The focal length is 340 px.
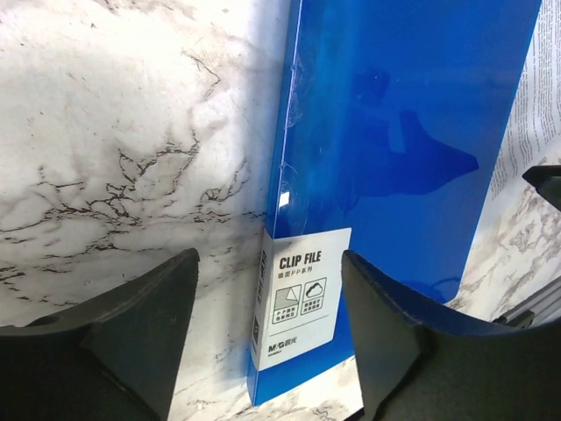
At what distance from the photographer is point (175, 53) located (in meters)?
0.124

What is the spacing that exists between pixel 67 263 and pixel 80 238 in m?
0.010

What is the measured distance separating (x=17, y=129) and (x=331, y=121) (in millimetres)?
120

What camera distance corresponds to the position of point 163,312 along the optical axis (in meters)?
0.107

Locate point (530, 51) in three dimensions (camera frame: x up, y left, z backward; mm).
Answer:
(133, -202, -278)

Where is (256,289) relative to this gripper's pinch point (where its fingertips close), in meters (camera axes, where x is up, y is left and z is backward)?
(-0.021, 0.008, -0.032)

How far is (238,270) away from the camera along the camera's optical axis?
171 mm

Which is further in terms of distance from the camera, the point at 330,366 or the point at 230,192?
the point at 330,366

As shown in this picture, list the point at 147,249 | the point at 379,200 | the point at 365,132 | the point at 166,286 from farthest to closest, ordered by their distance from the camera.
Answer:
1. the point at 379,200
2. the point at 365,132
3. the point at 147,249
4. the point at 166,286

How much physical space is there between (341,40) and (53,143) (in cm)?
12.1

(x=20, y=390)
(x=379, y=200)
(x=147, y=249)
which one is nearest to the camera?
(x=20, y=390)

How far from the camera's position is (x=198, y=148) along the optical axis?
0.459 feet

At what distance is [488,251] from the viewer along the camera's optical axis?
1.182 ft

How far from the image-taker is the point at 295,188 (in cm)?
15.9

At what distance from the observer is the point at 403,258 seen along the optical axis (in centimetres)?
24.6

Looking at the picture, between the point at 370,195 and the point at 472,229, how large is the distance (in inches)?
6.67

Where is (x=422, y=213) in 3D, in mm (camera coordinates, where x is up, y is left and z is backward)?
(1, -99, -243)

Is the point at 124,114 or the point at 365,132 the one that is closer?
the point at 124,114

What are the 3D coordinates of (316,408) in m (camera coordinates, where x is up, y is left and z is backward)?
(-0.143, -0.024, -0.251)

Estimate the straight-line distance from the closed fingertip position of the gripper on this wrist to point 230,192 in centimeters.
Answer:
3.4

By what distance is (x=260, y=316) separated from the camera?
0.557 ft

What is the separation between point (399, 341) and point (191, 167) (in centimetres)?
10.2

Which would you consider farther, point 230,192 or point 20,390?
point 230,192

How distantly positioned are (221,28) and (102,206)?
0.264 ft

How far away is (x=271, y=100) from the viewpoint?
0.153 m

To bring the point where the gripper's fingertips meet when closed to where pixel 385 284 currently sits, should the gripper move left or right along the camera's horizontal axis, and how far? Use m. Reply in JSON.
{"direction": "right", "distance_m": 0.037}

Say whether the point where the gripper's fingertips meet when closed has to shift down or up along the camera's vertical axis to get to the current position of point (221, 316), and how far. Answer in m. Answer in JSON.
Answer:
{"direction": "down", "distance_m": 0.032}
